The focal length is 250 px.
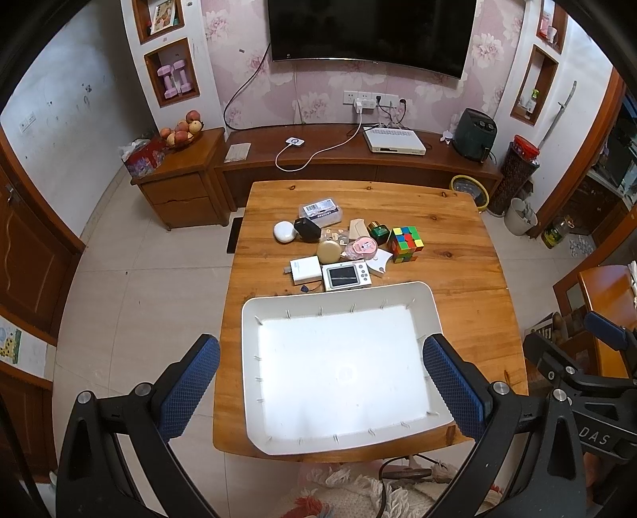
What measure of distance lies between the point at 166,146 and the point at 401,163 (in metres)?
1.34

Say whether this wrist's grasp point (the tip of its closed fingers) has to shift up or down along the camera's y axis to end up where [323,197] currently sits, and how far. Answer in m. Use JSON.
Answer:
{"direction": "up", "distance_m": 0.208}

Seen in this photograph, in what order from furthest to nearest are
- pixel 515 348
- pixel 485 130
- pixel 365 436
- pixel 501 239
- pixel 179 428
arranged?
pixel 501 239 > pixel 485 130 > pixel 515 348 > pixel 365 436 > pixel 179 428

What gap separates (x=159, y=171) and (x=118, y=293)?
2.695ft

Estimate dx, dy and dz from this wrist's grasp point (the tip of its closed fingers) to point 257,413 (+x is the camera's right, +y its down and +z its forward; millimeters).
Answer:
(-100, 202, 205)

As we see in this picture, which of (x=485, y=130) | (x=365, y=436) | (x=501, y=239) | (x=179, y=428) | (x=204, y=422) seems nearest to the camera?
(x=179, y=428)

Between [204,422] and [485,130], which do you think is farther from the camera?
[485,130]

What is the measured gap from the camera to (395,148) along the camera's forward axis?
1.17 m

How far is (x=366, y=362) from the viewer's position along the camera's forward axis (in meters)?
0.40

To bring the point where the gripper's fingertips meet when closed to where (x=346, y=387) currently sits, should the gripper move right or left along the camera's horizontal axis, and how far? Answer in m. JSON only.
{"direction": "right", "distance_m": 0.046}

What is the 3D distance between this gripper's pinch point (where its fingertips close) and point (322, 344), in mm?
307

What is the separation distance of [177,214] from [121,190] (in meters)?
1.13

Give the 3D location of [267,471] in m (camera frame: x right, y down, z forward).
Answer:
(-0.220, 0.864, 0.744)

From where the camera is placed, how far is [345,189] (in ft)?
2.05

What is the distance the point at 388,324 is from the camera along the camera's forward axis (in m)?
0.44

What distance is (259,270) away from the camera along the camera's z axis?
0.50m

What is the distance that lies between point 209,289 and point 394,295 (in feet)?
3.46

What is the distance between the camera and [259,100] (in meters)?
1.22

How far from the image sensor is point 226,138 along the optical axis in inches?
52.39

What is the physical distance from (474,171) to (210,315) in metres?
1.68

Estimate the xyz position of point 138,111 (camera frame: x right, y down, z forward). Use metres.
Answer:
(-1.955, -1.675, 1.681)

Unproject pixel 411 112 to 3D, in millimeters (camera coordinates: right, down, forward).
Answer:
(591, -990, 1267)

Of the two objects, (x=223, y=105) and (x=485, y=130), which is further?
(x=223, y=105)

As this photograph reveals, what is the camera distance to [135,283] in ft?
3.96

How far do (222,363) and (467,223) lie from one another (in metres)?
0.68

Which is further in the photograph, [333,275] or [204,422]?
[204,422]

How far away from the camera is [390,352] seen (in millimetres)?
410
